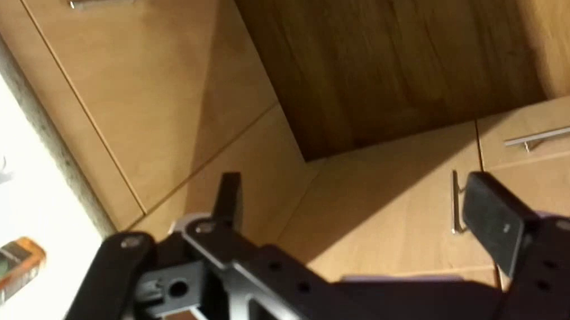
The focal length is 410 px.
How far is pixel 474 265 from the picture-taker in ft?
1.976

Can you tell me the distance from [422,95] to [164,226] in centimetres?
86.7

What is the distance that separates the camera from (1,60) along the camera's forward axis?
56.4cm

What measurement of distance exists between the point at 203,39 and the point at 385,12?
531 millimetres

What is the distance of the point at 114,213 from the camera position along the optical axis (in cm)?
67.4

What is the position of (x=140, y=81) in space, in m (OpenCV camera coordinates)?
(-0.286, -0.156, 0.806)

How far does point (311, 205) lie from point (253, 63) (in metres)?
0.497

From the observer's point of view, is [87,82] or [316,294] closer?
[316,294]

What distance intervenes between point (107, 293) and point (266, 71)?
1.330 metres

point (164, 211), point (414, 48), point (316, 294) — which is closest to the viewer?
point (316, 294)

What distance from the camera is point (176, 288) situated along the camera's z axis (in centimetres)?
11.5

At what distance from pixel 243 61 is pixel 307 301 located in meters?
1.205

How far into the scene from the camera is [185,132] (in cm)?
89.2

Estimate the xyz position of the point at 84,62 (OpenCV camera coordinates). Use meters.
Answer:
(-0.341, -0.166, 0.690)

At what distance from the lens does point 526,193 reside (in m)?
0.722

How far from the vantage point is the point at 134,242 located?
0.350 ft

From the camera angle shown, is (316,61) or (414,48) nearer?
(414,48)

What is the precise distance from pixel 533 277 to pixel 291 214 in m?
1.010

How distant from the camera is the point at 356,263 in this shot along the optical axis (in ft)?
2.433

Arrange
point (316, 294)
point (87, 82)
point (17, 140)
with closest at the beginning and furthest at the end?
point (316, 294) → point (17, 140) → point (87, 82)

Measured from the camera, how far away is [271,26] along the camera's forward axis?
1.306m

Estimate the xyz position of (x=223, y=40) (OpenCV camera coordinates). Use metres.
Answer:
(-0.175, -0.341, 1.158)

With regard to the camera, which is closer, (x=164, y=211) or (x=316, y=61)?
(x=164, y=211)
